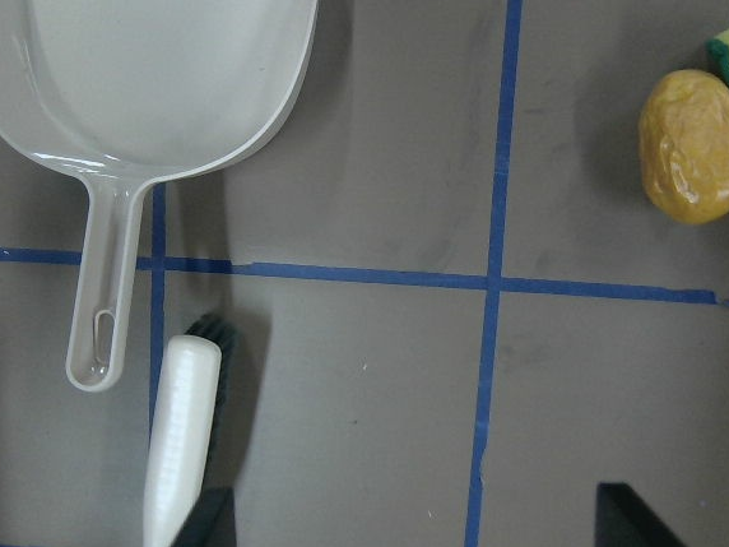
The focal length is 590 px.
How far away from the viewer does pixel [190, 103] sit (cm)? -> 42.2 cm, roughly.
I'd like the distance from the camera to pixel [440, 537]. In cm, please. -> 43.3 cm or so.
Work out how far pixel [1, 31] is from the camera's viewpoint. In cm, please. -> It's 40.7 cm away.
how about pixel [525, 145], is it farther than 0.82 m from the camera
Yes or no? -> no
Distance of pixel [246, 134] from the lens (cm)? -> The depth is 41.8 cm.
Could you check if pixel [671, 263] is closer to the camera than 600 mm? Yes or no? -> yes
